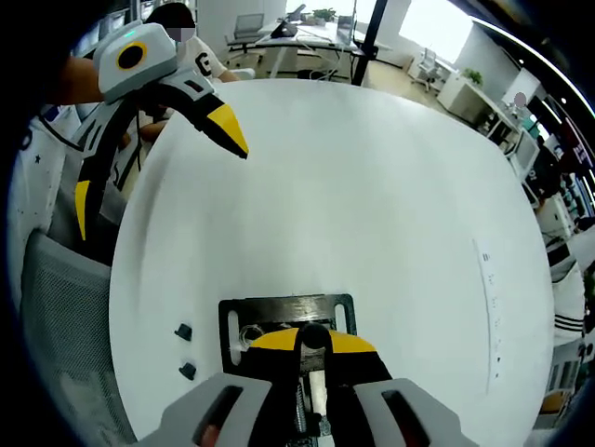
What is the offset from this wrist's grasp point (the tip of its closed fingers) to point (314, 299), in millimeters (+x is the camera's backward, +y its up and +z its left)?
(-28, 10, -3)

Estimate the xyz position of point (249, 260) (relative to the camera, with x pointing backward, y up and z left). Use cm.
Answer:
(-20.2, -2.7, 6.0)

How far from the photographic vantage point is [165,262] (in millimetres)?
187

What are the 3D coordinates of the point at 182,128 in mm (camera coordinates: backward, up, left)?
(-281, 204, 237)

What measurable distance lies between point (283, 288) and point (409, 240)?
170 mm

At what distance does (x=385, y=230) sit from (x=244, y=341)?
0.201 metres

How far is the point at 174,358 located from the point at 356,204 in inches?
11.34

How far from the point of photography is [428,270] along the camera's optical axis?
0.722 ft

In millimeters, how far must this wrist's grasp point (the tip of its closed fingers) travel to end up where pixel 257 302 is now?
48

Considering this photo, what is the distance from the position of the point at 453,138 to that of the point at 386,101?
219 millimetres

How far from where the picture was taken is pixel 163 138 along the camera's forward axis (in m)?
0.268

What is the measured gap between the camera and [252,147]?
0.883 ft

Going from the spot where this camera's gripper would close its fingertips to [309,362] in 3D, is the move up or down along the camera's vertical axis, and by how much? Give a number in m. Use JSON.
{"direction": "down", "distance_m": 0.038}

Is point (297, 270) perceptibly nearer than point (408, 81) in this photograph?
Yes

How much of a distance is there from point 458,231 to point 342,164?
22.2cm

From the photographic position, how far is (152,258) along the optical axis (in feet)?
0.610

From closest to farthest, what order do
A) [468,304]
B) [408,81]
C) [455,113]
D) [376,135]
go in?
[468,304], [376,135], [455,113], [408,81]

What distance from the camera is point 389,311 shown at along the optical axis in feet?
0.637

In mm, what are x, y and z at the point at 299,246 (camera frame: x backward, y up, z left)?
(-215, -13, 7)

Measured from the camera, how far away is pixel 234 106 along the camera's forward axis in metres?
0.317

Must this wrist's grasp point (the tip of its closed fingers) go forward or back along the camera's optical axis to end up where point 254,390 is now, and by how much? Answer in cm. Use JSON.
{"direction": "back", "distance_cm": 8.0}

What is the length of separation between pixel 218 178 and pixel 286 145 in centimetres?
11.2

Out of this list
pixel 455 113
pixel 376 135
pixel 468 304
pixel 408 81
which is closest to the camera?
pixel 468 304

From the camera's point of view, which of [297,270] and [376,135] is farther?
[376,135]

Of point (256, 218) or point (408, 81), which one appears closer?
point (256, 218)

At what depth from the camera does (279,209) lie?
0.230 metres

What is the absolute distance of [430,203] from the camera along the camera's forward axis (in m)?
0.268
